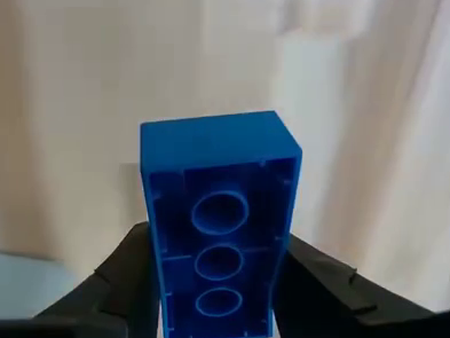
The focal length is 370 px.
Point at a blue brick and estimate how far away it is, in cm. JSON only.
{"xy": [221, 160], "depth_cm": 7.1}
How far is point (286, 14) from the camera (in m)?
0.188
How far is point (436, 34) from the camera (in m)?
0.190
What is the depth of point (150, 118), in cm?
21.8
